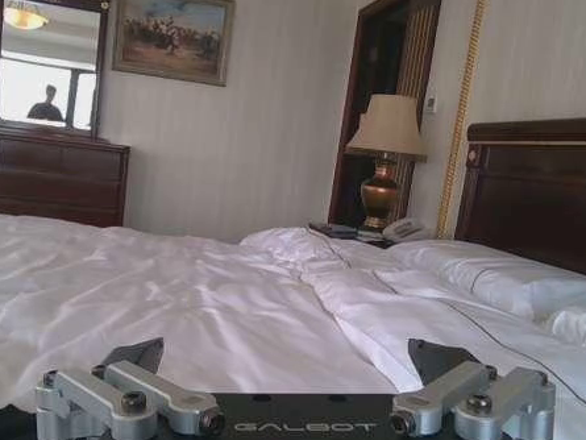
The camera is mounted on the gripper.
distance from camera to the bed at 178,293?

1.10 m.

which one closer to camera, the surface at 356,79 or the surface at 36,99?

The surface at 36,99.

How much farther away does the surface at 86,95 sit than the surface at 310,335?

2.49 m.

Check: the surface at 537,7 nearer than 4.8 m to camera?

Yes.

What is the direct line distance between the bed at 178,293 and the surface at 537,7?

1.88 m.

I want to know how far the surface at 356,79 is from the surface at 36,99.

2.24 m.

